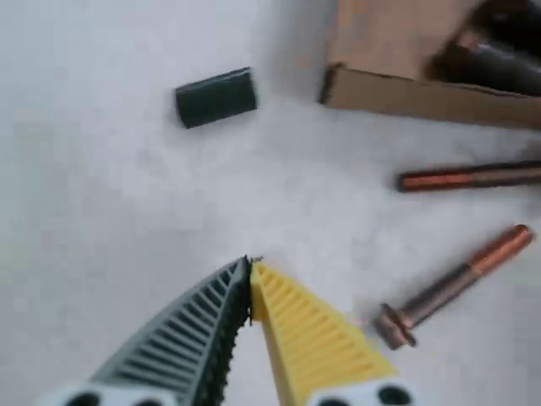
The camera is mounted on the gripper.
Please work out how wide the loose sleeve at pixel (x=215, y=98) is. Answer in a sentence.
From the image, the width of the loose sleeve at pixel (x=215, y=98) is estimated at 1.7 cm.
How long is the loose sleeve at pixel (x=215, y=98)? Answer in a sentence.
From one end to the other, the loose sleeve at pixel (x=215, y=98) is roughly 3.3 cm.
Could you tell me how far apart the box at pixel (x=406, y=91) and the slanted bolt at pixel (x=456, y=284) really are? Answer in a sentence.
Taking depth into account, the box at pixel (x=406, y=91) and the slanted bolt at pixel (x=456, y=284) are 7.8 cm apart.
